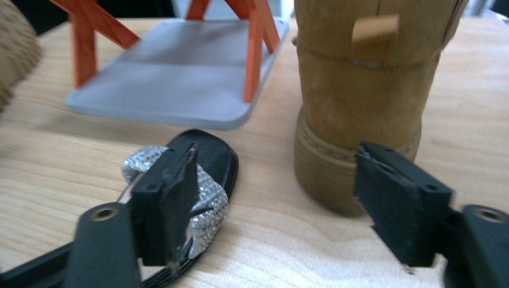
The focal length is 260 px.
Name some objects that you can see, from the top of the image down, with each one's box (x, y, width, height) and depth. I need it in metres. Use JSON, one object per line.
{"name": "orange wooden stand", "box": [50, 0, 230, 103], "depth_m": 0.336}
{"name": "brown wooden mug", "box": [294, 0, 173, 214], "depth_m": 0.132}

